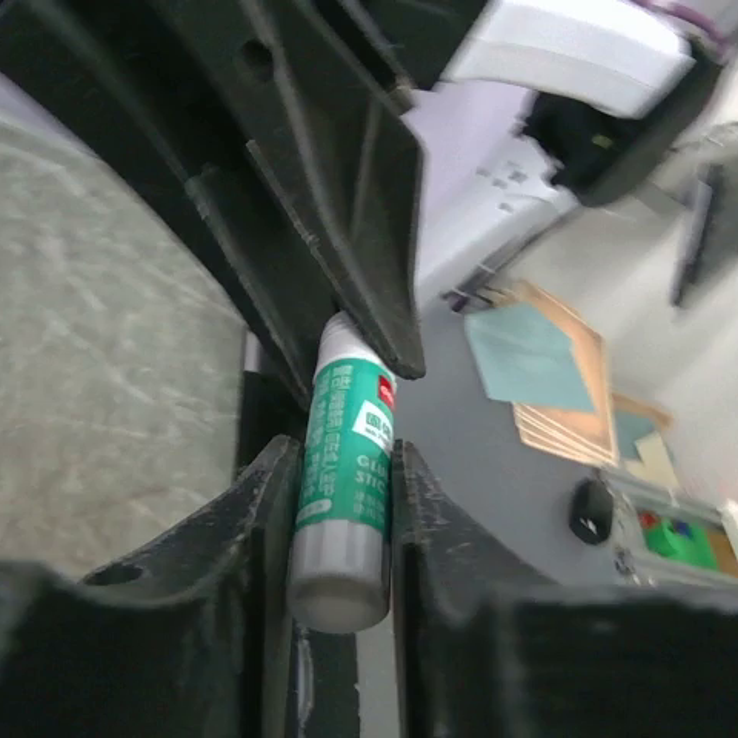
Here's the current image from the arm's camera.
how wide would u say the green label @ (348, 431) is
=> The width across the green label @ (348, 431) works out to 1.7 centimeters.
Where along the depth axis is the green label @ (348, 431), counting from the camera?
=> The z-distance from the camera to the green label @ (348, 431) is 13.6 centimeters.
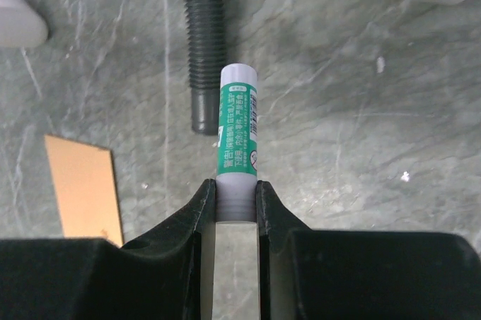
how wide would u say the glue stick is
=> The width across the glue stick works out to 1.8 centimeters.
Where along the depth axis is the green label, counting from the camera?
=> The z-distance from the camera to the green label is 14.1 centimeters.
